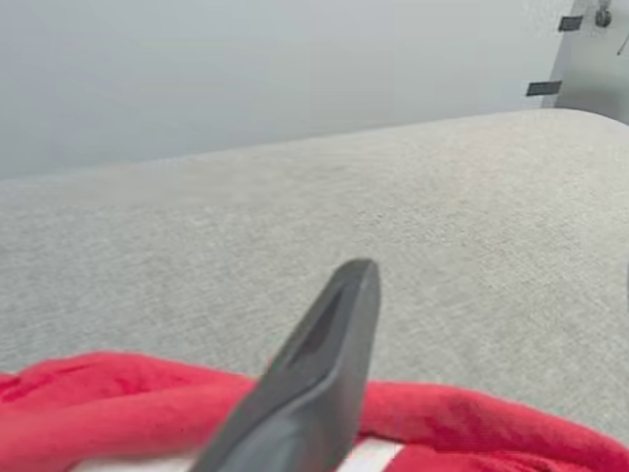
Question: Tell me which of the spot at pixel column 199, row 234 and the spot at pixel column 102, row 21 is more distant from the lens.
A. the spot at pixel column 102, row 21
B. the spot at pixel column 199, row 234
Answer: A.

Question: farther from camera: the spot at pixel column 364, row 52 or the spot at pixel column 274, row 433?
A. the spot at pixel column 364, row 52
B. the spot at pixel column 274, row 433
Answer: A.

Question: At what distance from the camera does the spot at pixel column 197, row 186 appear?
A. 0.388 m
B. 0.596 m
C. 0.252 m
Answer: A.

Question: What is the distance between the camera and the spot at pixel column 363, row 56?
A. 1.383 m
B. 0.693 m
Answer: B.

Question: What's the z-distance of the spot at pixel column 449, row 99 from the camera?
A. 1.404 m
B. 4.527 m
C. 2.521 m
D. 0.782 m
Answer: D.

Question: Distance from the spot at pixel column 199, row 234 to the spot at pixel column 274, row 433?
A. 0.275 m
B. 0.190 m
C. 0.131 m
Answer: A.

